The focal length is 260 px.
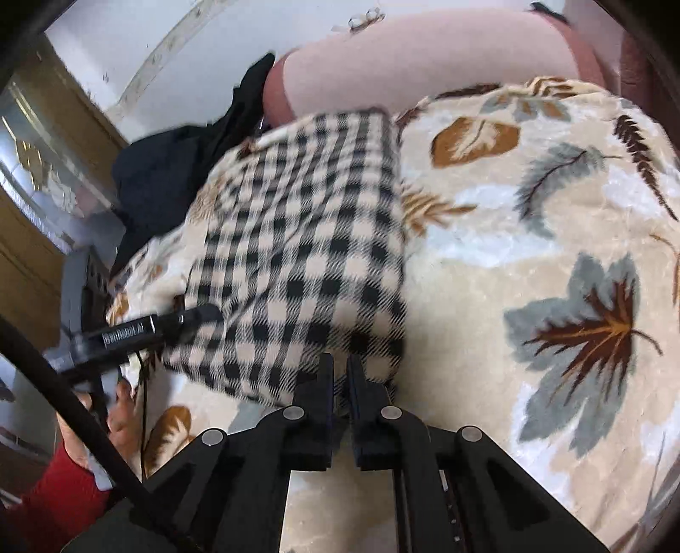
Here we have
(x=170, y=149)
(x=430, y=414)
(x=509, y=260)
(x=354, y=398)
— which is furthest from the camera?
(x=170, y=149)

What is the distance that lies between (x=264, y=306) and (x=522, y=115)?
1.464 ft

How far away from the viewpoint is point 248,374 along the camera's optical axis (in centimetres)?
17.0

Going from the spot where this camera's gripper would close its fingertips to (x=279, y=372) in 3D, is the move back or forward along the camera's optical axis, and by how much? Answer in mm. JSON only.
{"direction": "forward", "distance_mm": 25}

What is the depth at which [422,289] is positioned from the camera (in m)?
0.19

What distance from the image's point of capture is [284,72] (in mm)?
436

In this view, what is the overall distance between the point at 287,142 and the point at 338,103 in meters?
0.24

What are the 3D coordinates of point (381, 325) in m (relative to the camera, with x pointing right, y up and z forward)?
(0.027, -0.020, 0.153)

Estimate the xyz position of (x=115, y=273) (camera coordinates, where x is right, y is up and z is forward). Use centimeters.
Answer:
(-69.7, 5.7, 60.6)

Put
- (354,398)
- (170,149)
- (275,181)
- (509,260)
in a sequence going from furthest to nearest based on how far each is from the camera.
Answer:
(170,149), (275,181), (509,260), (354,398)

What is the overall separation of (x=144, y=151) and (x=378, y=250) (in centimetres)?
70.5

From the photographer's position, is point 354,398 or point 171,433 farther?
point 171,433

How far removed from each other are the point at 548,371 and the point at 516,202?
0.16 m

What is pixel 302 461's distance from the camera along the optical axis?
0.215 feet

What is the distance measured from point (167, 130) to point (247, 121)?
9.57 inches

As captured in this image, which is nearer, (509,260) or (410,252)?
(509,260)

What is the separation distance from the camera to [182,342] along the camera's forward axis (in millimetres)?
205

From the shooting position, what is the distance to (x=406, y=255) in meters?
0.21

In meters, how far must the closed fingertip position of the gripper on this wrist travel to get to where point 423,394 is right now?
0.07

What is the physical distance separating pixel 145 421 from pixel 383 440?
12.53 inches

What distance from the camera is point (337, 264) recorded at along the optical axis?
0.16m

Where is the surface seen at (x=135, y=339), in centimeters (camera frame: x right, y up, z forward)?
(-14.8, -3.5, 15.0)

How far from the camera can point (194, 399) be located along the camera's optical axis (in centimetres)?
22.1

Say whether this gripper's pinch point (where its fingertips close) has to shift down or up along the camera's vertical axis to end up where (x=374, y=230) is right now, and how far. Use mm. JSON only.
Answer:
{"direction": "up", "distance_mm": 77}

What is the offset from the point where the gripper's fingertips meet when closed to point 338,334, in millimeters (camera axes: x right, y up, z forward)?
(1, 12, 17)

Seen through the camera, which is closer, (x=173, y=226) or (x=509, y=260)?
(x=509, y=260)

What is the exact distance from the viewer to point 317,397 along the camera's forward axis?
90 millimetres
